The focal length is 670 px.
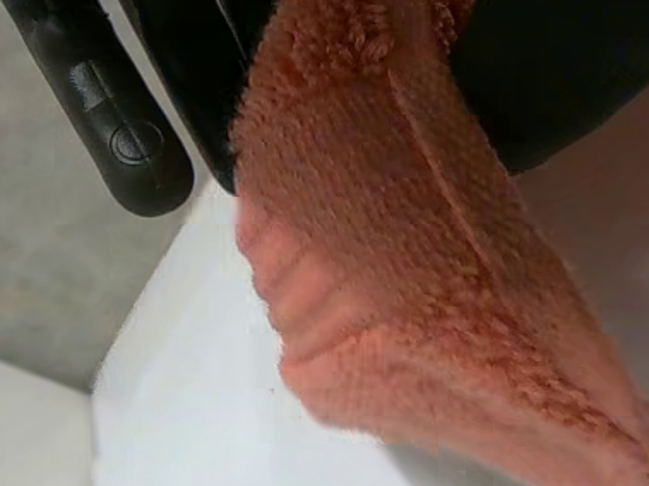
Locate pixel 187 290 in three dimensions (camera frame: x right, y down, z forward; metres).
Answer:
(-0.131, 0.044, 0.648)

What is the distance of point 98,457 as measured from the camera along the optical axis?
0.635 m

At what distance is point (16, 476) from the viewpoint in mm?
564

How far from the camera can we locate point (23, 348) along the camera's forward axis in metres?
0.751

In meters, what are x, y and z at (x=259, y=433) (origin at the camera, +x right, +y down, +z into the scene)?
(-0.040, 0.116, 0.417)

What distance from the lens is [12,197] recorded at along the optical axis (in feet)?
2.310

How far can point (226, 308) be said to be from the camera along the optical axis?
544 mm

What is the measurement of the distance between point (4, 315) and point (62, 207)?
13.3cm

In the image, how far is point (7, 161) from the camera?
2.274 ft

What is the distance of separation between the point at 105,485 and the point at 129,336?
0.190 meters

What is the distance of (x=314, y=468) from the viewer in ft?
1.167

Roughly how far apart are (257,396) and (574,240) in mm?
241

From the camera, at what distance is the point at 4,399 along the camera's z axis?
0.664 meters

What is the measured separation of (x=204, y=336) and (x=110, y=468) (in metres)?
0.152

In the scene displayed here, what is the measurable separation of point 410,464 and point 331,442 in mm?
62

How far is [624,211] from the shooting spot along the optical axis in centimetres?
25.9

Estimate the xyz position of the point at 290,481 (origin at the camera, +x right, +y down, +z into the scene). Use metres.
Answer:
(-0.018, 0.129, 0.372)
